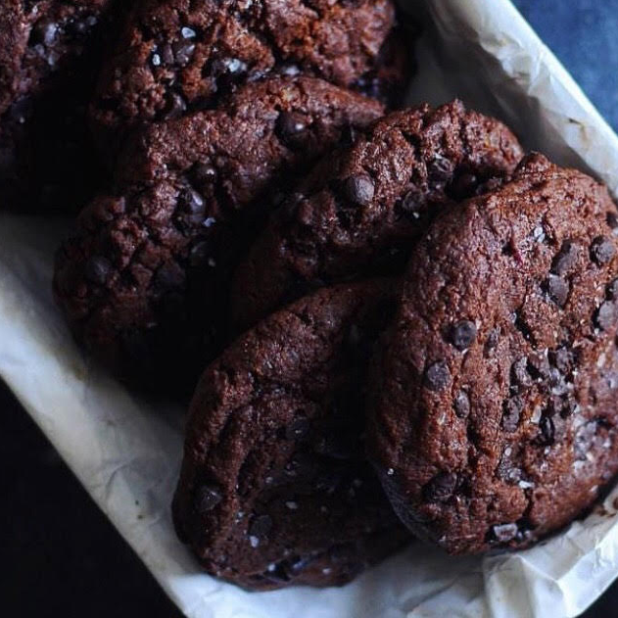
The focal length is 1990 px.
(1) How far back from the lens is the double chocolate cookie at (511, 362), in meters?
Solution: Roughly 0.415 m
